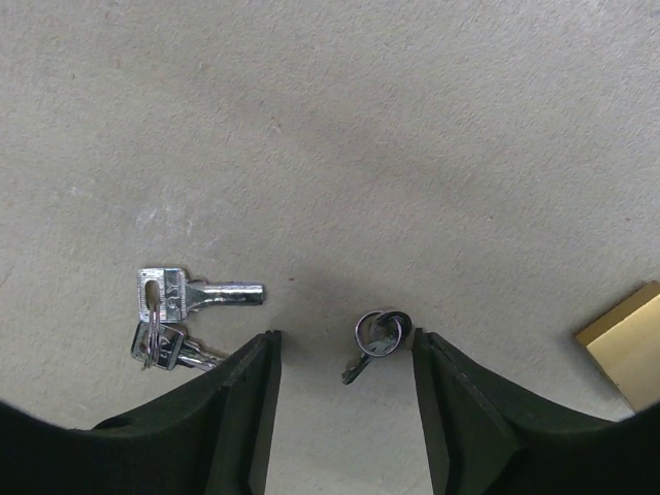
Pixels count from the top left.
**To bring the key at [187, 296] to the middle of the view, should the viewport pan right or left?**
left

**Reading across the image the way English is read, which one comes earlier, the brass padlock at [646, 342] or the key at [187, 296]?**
the key

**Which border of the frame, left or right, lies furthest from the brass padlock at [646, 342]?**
left

